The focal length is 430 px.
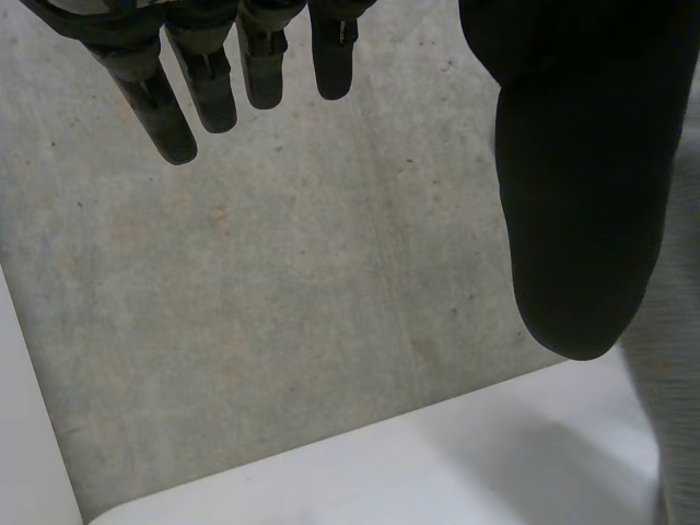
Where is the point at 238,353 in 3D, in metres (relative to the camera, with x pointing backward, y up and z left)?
(-0.693, -0.142, 0.181)

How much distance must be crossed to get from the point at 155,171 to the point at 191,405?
37.2 cm

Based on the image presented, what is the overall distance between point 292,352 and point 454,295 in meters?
0.297

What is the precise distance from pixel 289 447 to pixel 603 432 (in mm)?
472

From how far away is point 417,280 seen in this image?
74.2cm

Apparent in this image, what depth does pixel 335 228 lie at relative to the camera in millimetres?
709

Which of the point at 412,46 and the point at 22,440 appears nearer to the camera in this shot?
the point at 22,440

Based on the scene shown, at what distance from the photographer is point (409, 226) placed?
2.405ft

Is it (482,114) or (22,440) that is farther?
(482,114)

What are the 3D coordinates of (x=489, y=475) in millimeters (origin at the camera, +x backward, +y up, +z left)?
(-540, -265, -175)

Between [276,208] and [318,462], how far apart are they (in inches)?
15.86

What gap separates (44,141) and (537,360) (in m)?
0.889

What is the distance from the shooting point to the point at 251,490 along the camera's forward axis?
625 millimetres

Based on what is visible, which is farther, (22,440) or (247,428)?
(247,428)

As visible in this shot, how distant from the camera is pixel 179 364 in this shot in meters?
0.677

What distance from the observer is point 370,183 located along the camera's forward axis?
716mm

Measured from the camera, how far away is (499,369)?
2.564 feet

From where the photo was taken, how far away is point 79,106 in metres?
0.628

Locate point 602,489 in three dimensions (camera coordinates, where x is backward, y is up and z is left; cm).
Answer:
(-47.9, -25.2, -28.3)

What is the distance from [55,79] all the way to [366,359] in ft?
2.100

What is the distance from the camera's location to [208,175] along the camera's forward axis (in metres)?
0.667
